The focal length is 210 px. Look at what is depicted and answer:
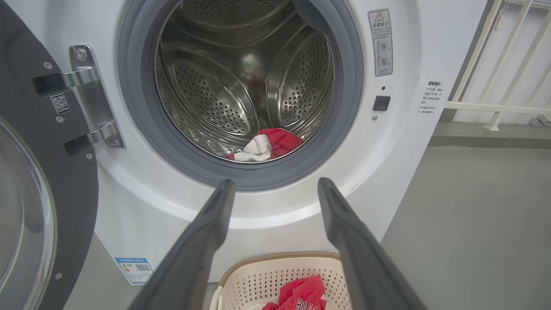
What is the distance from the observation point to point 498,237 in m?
0.653

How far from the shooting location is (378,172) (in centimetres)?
36.3

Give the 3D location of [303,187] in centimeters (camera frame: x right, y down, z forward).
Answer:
(5.3, 7.0, 39.1)

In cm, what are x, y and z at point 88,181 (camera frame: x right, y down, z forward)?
(-24.2, 4.2, 26.6)

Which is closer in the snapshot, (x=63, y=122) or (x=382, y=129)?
(x=63, y=122)

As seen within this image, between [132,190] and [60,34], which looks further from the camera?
[132,190]

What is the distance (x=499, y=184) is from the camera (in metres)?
0.893

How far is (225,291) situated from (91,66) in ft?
1.397

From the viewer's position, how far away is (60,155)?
227 mm

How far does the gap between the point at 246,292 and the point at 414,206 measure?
67.5 cm

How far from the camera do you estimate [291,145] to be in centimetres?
47.3

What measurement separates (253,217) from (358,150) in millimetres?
234

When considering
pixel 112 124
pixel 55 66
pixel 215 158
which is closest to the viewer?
pixel 55 66

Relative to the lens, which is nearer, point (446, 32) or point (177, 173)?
point (446, 32)

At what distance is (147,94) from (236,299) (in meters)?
0.432

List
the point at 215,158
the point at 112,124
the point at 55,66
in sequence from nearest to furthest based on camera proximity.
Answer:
the point at 55,66 < the point at 112,124 < the point at 215,158

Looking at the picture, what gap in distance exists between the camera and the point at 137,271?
17.91 inches

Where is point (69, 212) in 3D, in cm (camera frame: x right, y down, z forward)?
(-25.0, 7.6, 24.5)

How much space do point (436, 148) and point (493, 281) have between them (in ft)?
2.619

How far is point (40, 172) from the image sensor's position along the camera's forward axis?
208mm

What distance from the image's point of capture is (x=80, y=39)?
0.240m

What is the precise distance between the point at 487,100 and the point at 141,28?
187.3 cm

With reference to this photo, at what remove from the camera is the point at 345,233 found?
7.2 cm
